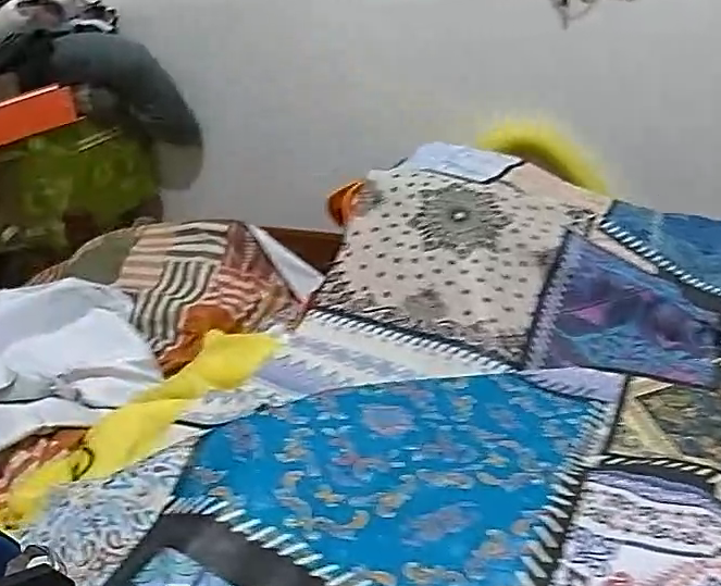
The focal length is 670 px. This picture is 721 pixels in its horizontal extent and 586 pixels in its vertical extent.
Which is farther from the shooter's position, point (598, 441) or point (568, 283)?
point (568, 283)

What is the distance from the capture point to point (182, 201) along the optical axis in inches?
76.17

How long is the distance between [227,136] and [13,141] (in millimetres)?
578

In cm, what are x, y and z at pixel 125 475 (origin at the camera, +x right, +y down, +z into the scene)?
(-14.7, 11.3, 39.2)

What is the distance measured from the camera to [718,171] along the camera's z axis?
1350 mm

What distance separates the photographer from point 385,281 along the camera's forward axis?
0.697m

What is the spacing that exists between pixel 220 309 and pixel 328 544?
28.97 inches

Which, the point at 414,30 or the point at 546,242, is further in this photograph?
the point at 414,30

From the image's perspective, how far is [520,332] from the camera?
0.645 m

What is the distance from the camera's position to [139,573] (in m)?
0.319

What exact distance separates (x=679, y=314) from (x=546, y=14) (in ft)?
3.063

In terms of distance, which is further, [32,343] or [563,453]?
[32,343]

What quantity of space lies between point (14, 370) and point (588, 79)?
1.270m

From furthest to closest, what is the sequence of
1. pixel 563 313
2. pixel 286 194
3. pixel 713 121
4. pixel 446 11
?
pixel 286 194 → pixel 446 11 → pixel 713 121 → pixel 563 313

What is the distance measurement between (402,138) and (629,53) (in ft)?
1.931

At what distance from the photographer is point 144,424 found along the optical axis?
1.735ft

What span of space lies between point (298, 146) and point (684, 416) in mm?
1401

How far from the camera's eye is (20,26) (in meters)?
1.465

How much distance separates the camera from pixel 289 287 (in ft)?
3.632

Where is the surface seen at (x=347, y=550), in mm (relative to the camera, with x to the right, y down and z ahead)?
(-5, 139, 346)

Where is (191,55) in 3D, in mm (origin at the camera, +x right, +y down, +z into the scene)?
(-421, -657, 1706)

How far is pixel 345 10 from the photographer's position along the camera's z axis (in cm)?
151.7

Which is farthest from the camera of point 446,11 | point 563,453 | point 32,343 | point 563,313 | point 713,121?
point 446,11
